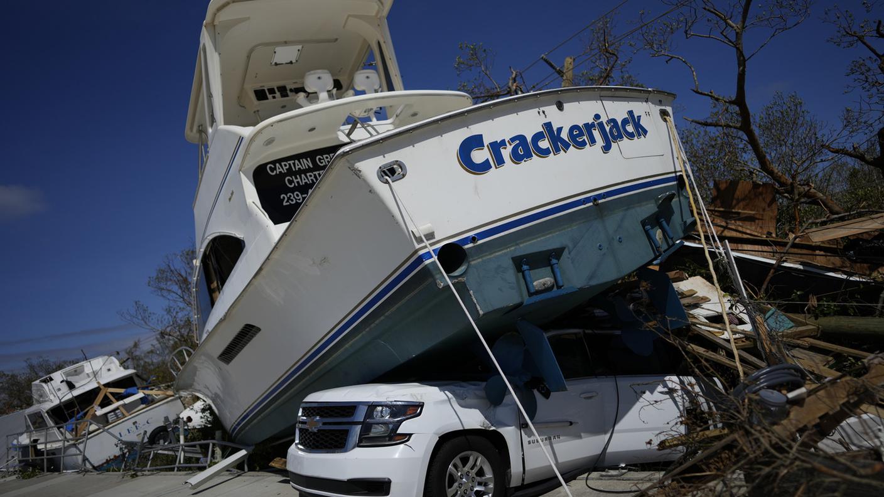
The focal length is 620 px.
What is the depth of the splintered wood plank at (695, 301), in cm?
722.7
